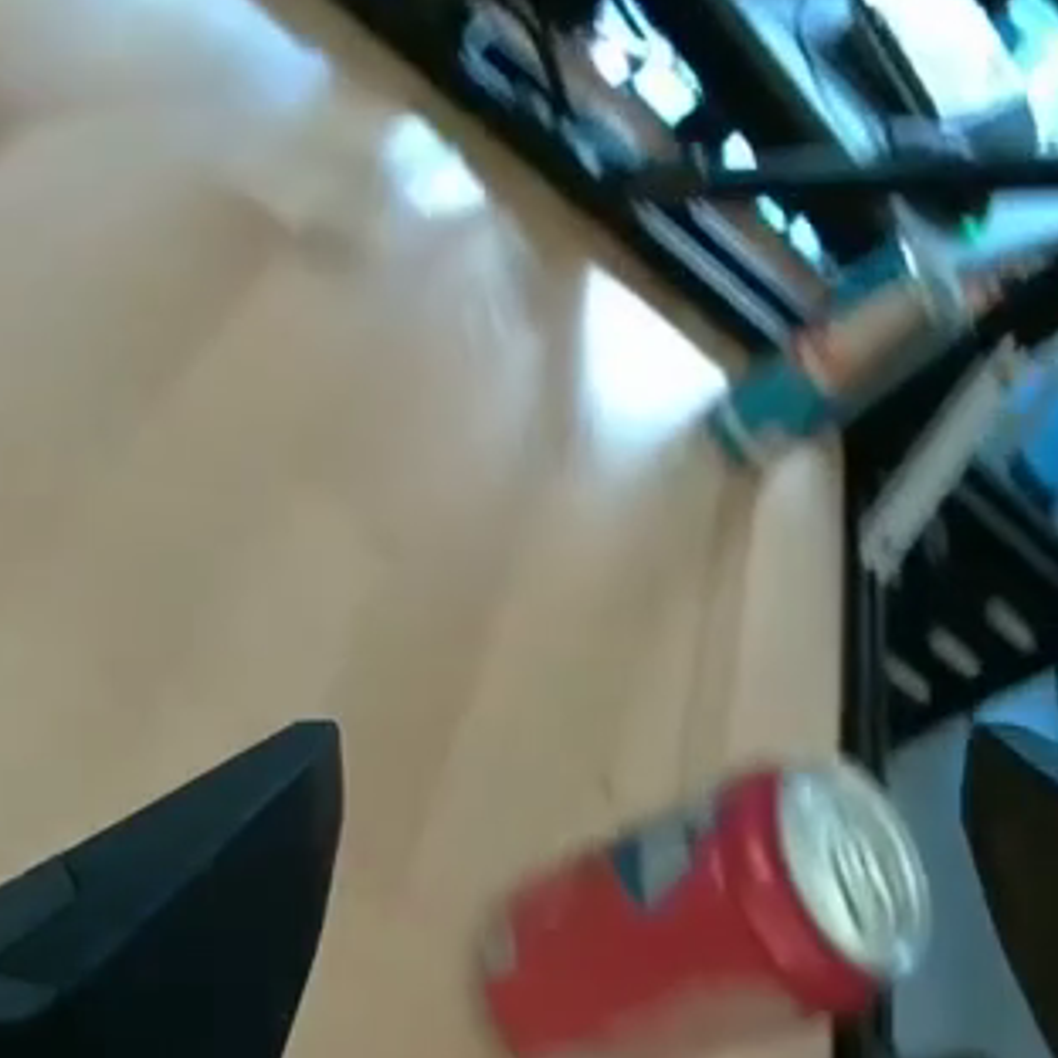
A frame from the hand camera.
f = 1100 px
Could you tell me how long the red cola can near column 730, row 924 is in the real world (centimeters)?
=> 13.0 centimeters
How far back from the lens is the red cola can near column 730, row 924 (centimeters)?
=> 26.1 centimeters
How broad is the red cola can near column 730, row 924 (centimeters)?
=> 5.9 centimeters
